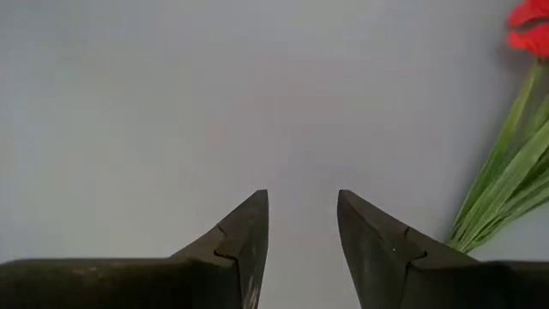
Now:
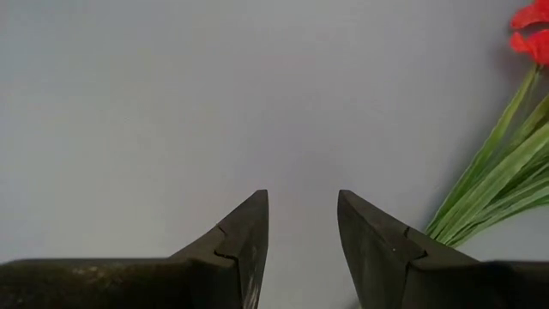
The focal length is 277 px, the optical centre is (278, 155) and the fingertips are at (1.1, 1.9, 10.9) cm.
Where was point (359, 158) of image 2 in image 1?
[371, 161]
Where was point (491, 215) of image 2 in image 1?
[516, 208]
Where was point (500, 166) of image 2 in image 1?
[516, 159]
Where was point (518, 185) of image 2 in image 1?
[539, 176]
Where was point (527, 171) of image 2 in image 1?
[545, 161]
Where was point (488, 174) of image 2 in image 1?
[506, 168]
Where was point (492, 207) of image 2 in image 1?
[515, 199]
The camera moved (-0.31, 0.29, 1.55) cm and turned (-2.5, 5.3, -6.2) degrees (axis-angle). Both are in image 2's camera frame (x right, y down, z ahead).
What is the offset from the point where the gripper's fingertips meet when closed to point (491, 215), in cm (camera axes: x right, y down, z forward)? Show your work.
Match in image 1: (516, 208)
Lens distortion: small
Without the rotation = (516, 208) rotated by (2.5, -5.3, 6.2) degrees = (467, 214)
Shift in x = 467 - 491 = -24 px
Pixels from centre = 467 - 278 = 189 px
Depth = (focal length · move right - pixels from centre · move ahead) / shift = (277 · (-0.31) - 189 · 1.55) / (-24) = (-85.87 - 292.95) / (-24) = -378.82 / (-24) = 15.8 cm
Right of the camera ≈ 12.3 cm
Down from the camera ≈ 3.5 cm
Offset = (right, down, depth) - fingertips = (12.3, 3.5, 15.8) - (1.1, 1.9, 10.9) = (11.2, 1.6, 4.9) cm
Is that point where the fingertips would close? no
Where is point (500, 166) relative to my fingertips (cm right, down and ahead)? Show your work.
Match in image 1: (516, 159)
Lens distortion: small
Without the rotation = (516, 159) rotated by (2.5, -5.3, 6.2) degrees = (473, 170)
Shift in x = 473 - 500 = -27 px
Pixels from centre = 473 - 278 = 195 px
Depth = (focal length · move right - pixels from centre · move ahead) / shift = (277 · (-0.31) - 195 · 1.55) / (-27) = (-85.87 - 302.25) / (-27) = -388.12 / (-27) = 14.4 cm
Right of the camera ≈ 11.7 cm
Down from the camera ≈ 0.6 cm
Offset = (right, down, depth) - fingertips = (11.7, 0.6, 14.4) - (1.1, 1.9, 10.9) = (10.6, -1.3, 3.5) cm
Is that point where the fingertips would close? no
